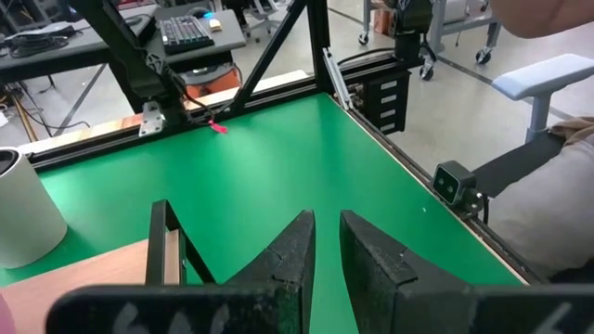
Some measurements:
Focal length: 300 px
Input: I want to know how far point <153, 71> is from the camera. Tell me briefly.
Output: Roughly 57.7cm from the viewpoint.
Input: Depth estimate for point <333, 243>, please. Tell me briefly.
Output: Close to 40.0cm.
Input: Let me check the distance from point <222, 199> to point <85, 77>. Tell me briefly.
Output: It comes to 440.0cm.
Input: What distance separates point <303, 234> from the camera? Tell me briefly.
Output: Depth: 8.3cm.
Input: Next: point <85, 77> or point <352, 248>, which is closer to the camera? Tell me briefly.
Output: The closer one is point <352, 248>.
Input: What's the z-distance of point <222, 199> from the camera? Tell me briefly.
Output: It's roughly 49.5cm from the lens.
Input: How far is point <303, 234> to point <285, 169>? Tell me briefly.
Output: About 45.3cm apart.
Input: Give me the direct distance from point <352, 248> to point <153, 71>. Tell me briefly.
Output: That's roughly 61.2cm.
